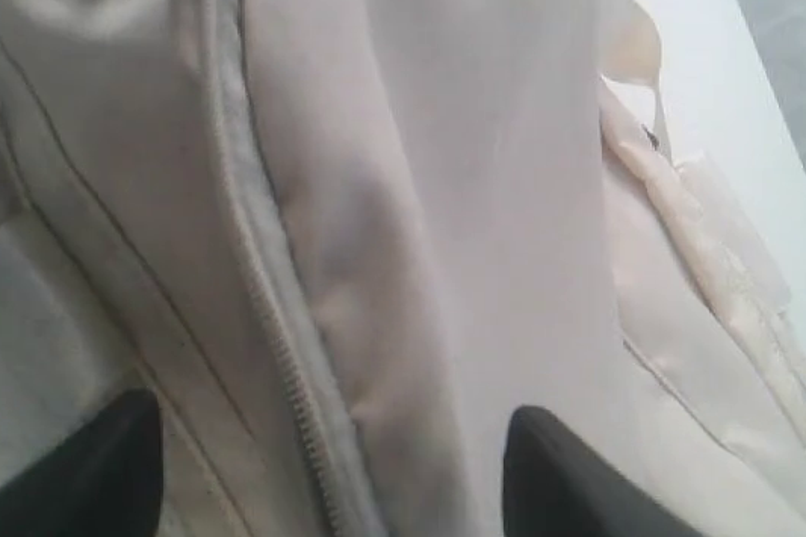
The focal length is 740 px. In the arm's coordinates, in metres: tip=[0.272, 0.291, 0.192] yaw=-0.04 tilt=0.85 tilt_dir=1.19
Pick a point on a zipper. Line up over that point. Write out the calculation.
Zipper: at (280, 333)
Where the gripper would land: (335, 456)
Gap right in the image ≈ -0.011 m
Gap up in the image ≈ 0.019 m
Image right, in the arm's axes = (cos(yaw), sin(yaw)) = (cos(-0.04), sin(-0.04)) = (0.999, -0.040)
Image up, in the arm's axes = (-sin(yaw), cos(yaw)) = (0.040, 0.999)
Move = gap right × image right + gap up × image up = -0.011 × (0.999, -0.040) + 0.019 × (0.040, 0.999) = (-0.010, 0.019) m
Goal = tip + move = (0.272, 0.291) + (-0.010, 0.019) = (0.262, 0.310) m
Distance to move = √((-0.010)² + 0.019²) = 0.021 m
Lined up to begin with (within 0.02 m)? 0.021 ≥ 0.02, so no
